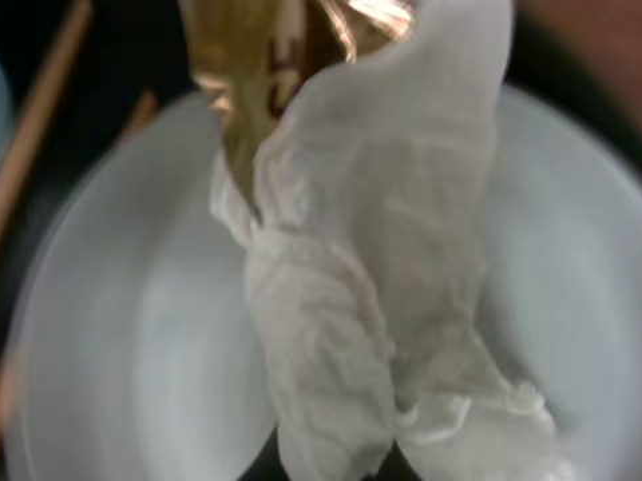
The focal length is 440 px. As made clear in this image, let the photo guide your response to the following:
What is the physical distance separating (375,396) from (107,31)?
0.14 metres

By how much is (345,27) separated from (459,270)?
75mm

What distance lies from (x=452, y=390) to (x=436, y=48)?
0.314 feet

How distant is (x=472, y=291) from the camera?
12.7 cm

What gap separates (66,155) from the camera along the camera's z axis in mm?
141

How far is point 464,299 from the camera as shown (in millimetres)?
126

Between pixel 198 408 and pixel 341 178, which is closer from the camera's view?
pixel 341 178

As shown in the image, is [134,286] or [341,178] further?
[134,286]

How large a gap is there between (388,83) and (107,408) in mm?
130

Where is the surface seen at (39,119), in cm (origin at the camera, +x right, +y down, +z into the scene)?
(-8.9, -3.8, 13.9)

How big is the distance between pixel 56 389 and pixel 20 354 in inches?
0.58

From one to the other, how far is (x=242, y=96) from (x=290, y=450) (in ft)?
0.30

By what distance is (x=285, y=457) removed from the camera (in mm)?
60

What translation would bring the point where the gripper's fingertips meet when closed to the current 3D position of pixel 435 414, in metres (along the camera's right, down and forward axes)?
(0.030, 0.015, 0.027)

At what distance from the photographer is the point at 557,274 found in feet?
0.40

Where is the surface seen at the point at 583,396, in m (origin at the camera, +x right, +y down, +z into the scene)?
(0.076, 0.045, 0.123)

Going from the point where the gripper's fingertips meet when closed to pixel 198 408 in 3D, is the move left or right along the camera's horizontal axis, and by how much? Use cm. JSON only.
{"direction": "left", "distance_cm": 4.0}

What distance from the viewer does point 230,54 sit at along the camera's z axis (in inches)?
4.72

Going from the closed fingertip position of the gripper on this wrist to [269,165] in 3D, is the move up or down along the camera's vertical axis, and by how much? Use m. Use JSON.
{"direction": "up", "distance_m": 0.054}

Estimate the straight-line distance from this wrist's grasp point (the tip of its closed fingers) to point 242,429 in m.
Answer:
0.05

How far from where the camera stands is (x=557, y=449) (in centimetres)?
12.4

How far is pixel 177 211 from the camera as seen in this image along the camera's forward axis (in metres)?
0.13

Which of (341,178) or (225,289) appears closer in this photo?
(341,178)

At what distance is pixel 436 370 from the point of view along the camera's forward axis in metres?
0.12

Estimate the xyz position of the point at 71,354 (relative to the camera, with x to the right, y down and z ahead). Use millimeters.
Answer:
(-75, 34, 131)
